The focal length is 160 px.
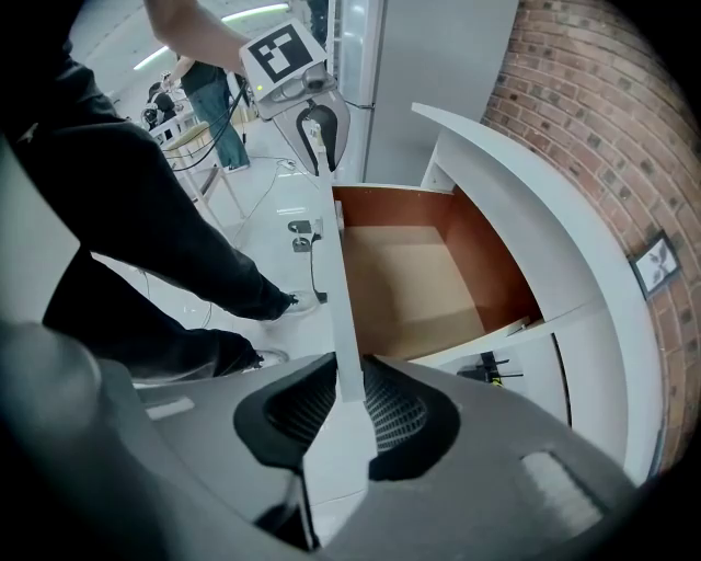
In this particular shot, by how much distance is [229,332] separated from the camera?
501 millimetres

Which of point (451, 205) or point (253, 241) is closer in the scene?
point (451, 205)

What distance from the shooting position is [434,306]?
10.21 inches

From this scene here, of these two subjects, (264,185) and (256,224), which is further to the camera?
(264,185)

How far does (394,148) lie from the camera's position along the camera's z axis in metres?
0.55

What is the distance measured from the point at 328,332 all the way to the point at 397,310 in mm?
530

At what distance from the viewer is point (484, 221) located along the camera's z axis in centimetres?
24.5

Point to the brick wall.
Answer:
(581,121)

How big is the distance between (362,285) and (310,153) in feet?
0.70

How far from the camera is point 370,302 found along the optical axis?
0.26 metres

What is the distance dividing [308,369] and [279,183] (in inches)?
62.83

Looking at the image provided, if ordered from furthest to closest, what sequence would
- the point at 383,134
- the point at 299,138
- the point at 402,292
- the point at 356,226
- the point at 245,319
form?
1. the point at 245,319
2. the point at 383,134
3. the point at 356,226
4. the point at 402,292
5. the point at 299,138

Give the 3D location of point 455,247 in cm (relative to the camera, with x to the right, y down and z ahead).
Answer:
(22.1, -5.7, 31.2)

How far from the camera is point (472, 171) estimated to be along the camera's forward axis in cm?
17.6

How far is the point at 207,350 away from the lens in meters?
0.34

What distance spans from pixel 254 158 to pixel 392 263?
223.5 centimetres

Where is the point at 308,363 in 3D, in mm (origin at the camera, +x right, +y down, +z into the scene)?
(-25, 53, 90)

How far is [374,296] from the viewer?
26.5 centimetres
